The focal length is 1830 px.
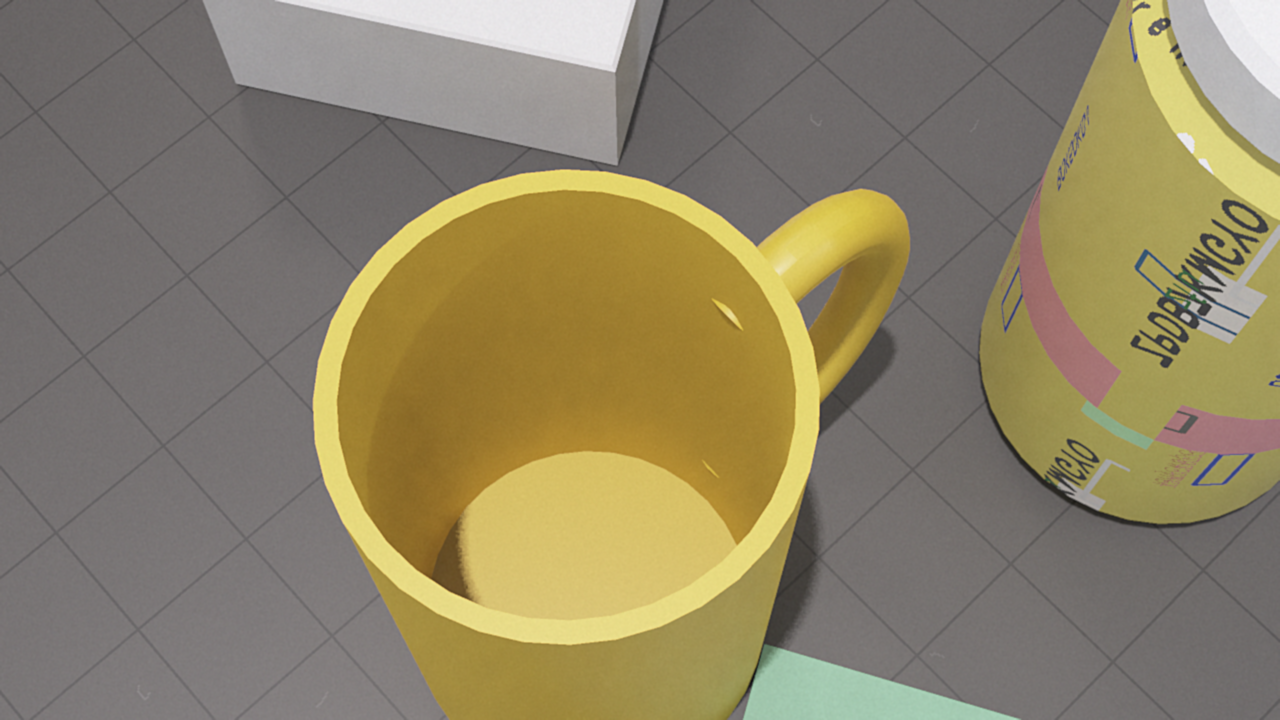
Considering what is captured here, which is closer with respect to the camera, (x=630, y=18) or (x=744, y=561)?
(x=744, y=561)

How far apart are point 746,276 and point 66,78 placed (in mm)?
200

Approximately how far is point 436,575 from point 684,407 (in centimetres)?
6.3

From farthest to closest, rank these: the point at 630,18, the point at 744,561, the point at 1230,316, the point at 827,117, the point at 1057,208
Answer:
the point at 827,117
the point at 630,18
the point at 1057,208
the point at 1230,316
the point at 744,561

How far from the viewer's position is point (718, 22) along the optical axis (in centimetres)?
38.9

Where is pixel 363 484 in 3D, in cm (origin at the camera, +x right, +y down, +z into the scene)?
(-3.9, 1.7, 25.7)

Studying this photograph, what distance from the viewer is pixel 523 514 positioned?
0.345 meters

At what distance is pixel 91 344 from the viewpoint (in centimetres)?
36.2

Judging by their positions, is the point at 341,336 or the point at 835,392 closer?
the point at 341,336

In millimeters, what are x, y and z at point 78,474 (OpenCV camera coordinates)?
(-108, 22, 352)

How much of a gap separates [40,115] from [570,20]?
0.388ft

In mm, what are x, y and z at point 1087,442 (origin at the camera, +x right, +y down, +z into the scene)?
(78, 14, 321)

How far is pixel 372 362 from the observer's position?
0.255 m

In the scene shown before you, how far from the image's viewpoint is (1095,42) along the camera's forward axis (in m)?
0.388

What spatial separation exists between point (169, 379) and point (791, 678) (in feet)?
0.441

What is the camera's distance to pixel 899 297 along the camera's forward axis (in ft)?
1.200

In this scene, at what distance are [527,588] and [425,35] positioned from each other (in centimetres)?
10.6

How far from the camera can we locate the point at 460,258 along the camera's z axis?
25.8 centimetres

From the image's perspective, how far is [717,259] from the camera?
250 mm

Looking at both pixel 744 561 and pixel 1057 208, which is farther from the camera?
pixel 1057 208

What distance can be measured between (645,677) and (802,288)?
0.059m

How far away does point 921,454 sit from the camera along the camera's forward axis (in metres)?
0.353

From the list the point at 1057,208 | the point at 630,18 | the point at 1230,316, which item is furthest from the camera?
the point at 630,18
